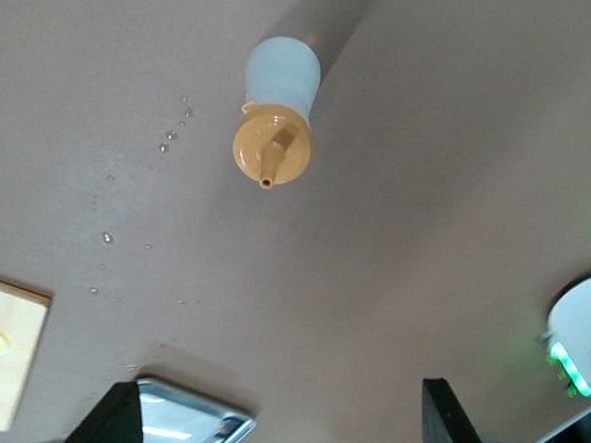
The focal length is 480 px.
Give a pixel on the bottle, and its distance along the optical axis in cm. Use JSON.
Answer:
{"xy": [277, 100], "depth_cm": 33.0}

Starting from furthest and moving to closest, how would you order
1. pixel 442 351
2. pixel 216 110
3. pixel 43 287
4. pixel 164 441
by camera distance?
pixel 164 441, pixel 442 351, pixel 43 287, pixel 216 110

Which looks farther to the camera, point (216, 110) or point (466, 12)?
point (216, 110)

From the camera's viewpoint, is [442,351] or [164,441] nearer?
[442,351]

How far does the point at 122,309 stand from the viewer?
0.65m

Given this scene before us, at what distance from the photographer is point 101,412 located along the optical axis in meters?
0.13

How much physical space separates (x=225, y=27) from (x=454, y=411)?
39.1 centimetres

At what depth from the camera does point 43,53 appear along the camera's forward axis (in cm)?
44.6

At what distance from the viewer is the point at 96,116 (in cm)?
48.3

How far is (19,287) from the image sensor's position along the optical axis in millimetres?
627

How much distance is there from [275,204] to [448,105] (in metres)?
0.21

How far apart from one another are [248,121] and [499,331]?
1.691ft

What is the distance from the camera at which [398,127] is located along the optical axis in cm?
47.9

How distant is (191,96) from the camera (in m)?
0.47

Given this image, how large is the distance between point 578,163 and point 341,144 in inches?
10.07

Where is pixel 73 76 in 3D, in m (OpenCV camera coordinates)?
(-0.212, -0.139, 0.459)

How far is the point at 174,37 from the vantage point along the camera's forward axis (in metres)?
0.43

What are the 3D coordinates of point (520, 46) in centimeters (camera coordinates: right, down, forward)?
(20.7, -16.2, 42.5)
